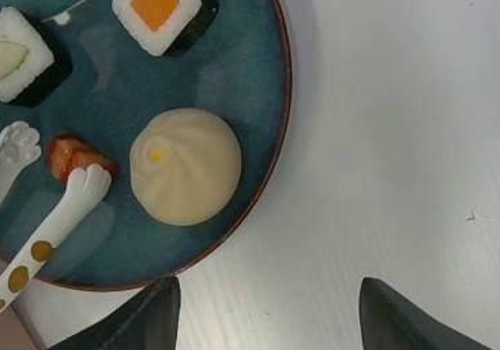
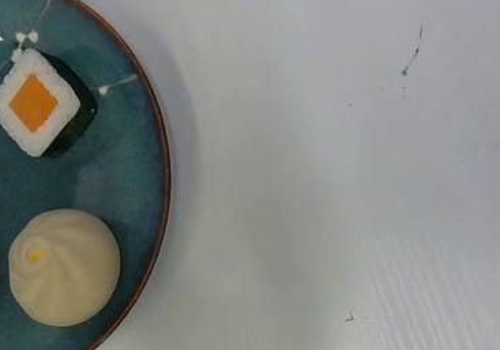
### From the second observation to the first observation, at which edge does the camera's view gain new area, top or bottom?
Bottom

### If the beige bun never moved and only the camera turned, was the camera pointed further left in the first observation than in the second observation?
Yes

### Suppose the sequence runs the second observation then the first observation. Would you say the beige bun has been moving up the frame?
Yes

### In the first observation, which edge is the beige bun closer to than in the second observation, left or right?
Right

